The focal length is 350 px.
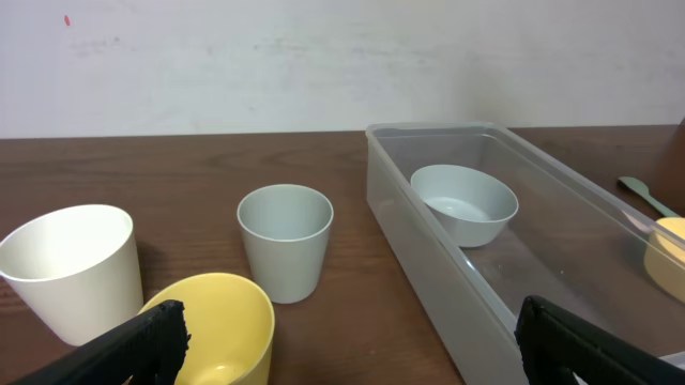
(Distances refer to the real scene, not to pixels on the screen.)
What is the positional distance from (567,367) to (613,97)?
86.5 centimetres

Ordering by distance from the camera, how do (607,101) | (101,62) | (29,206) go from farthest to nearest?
(607,101), (101,62), (29,206)

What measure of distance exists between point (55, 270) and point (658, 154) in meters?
0.926

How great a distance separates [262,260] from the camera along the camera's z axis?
27.3 centimetres

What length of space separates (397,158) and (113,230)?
0.306 meters

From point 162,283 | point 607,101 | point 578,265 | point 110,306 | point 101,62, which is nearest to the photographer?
point 110,306

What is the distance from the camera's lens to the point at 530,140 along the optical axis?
662mm

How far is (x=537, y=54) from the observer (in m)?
0.628

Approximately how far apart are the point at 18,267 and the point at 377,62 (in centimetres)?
51.2

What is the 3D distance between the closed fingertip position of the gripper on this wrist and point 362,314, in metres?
0.222

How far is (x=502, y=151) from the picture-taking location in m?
0.418

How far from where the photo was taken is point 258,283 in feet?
0.997

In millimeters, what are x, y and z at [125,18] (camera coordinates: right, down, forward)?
(-295, -235, 463)

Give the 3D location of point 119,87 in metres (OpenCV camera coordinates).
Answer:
(-0.333, -0.157, 0.508)

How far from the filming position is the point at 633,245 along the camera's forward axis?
287mm

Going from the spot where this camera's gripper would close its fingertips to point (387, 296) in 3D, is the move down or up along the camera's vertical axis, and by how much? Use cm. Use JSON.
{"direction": "down", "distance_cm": 6.3}

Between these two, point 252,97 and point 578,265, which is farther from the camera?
point 252,97

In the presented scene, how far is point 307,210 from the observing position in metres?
0.313

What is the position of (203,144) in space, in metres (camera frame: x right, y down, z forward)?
(-0.222, -0.076, 0.547)

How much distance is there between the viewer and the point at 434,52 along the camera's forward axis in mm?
585

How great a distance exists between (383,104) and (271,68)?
202 millimetres

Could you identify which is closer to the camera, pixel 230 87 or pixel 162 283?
pixel 162 283

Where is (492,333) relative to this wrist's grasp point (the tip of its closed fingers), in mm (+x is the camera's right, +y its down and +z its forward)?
(89, 50, 111)

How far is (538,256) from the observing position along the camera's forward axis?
380mm

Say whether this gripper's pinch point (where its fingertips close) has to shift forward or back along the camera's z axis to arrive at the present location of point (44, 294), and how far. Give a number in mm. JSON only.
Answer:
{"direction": "forward", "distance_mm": 117}

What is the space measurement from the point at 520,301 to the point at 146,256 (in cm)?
36.6

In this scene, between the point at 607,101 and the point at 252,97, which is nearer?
the point at 252,97
